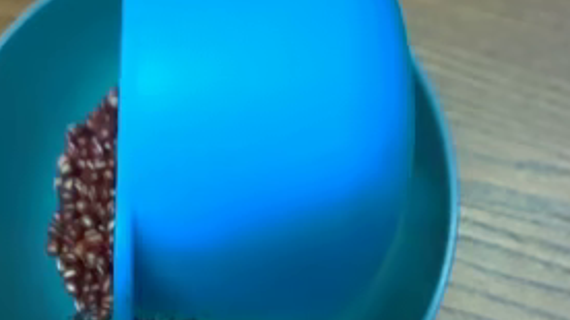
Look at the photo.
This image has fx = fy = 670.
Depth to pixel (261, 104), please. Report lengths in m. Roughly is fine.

The z-distance from the camera to pixel (261, 104) is 0.10 m.

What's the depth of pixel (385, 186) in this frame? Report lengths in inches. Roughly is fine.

From where the picture was taken, pixel (385, 186) is about 4 in away.

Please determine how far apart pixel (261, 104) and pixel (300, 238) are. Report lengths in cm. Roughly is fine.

Measured in 3D, the distance from pixel (261, 104) to pixel (300, 238) is 2 cm.

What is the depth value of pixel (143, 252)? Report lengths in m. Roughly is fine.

In this image, the depth of pixel (143, 252) is roughly 0.10 m.

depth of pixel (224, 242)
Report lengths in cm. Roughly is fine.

The distance between the lens and pixel (224, 242) is 10 cm.

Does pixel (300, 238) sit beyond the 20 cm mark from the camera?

Nope.

